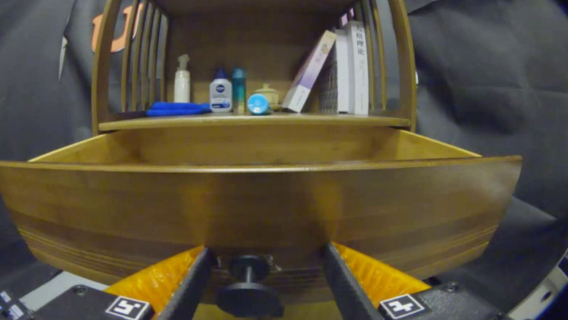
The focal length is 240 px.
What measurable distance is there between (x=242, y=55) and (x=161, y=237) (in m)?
0.625

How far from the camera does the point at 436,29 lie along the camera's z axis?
2.138 feet

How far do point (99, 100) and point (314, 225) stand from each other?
14.92 inches

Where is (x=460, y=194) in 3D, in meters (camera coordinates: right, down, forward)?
(0.153, 0.035, 0.156)

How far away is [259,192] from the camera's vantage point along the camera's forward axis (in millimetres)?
132

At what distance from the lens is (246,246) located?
0.145 metres

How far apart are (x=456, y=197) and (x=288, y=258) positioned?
0.151 m

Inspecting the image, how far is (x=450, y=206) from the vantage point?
0.158 metres

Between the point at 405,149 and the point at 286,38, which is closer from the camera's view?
the point at 405,149

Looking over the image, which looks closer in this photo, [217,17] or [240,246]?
[240,246]

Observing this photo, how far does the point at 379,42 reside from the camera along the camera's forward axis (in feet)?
1.372

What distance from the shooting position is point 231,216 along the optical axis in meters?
0.136

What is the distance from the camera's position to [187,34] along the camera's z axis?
0.560m

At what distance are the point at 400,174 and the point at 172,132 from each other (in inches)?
14.27

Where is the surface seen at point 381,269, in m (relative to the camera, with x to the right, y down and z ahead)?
(0.053, 0.067, 0.104)

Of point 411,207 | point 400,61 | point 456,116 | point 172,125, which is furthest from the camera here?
point 456,116

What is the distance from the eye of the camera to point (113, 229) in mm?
131

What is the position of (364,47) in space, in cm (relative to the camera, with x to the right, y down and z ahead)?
(19.4, -30.1, 46.6)

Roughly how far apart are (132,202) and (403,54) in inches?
18.08

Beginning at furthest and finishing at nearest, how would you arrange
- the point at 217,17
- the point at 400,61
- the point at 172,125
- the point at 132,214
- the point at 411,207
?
the point at 217,17
the point at 400,61
the point at 172,125
the point at 411,207
the point at 132,214

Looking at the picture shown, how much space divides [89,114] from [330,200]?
1.181 m

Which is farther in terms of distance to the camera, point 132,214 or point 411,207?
point 411,207

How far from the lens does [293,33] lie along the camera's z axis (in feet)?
2.008
